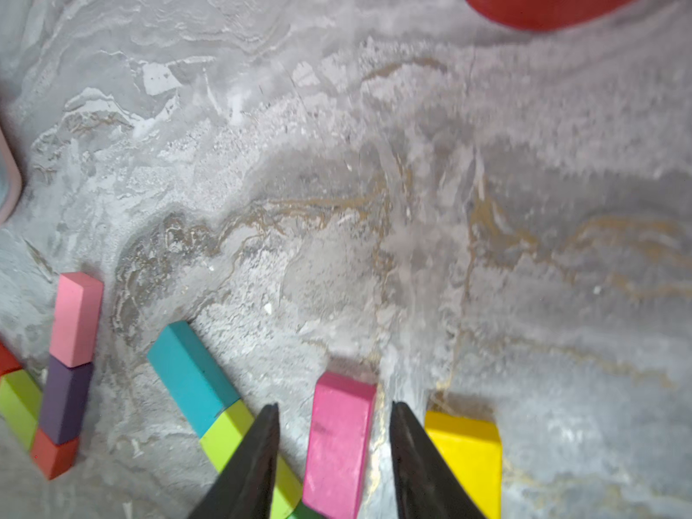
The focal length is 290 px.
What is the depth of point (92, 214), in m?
0.223
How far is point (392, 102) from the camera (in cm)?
14.1
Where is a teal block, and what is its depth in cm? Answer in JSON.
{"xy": [196, 382], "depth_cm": 17.1}
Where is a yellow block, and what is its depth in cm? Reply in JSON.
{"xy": [467, 440], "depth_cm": 12.1}
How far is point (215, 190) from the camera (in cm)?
18.1
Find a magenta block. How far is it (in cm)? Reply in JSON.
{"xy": [343, 397], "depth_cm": 14.0}
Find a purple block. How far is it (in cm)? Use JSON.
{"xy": [66, 382], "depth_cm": 21.7}
